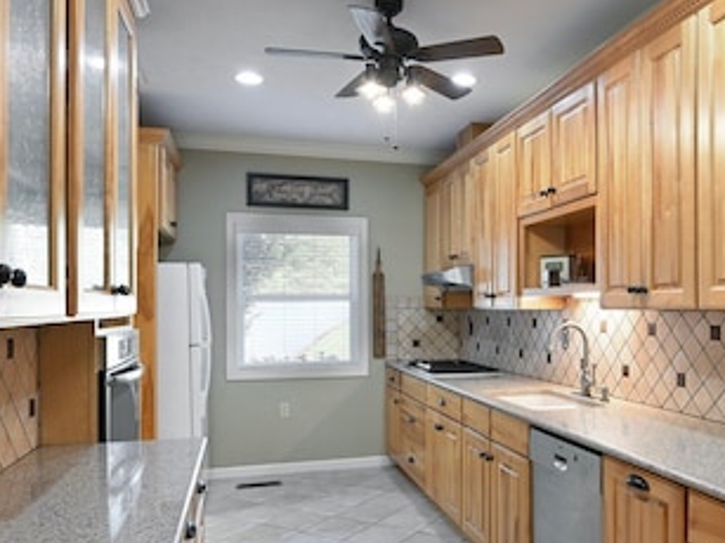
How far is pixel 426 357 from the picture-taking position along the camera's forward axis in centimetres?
546

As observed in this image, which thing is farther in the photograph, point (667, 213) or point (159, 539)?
point (667, 213)

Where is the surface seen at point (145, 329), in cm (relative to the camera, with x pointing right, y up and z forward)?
(-126, -36, 415)

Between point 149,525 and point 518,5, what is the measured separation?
95.5 inches

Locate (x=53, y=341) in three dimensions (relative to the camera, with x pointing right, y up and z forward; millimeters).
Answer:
(-1009, -245, 2372)

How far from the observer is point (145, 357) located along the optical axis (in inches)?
162

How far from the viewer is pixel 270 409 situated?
5.25 meters

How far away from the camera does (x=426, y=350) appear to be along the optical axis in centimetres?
546

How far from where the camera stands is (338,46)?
3.31 metres

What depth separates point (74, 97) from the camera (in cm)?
156

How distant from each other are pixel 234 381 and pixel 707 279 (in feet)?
12.9

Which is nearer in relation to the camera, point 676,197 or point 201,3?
point 676,197

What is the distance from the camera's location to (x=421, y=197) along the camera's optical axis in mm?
5572

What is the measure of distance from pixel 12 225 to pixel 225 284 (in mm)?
4116

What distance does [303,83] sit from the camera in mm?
3902

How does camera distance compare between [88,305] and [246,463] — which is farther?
[246,463]

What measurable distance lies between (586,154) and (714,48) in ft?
2.85

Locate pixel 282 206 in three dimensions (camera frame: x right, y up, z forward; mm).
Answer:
(-585, 501, 5358)

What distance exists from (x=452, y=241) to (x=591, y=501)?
2826mm

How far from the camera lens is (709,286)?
1.98m

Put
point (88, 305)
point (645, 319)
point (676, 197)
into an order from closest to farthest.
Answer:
point (88, 305) < point (676, 197) < point (645, 319)

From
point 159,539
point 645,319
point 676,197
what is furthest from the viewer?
point 645,319

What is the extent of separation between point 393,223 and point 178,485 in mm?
3926
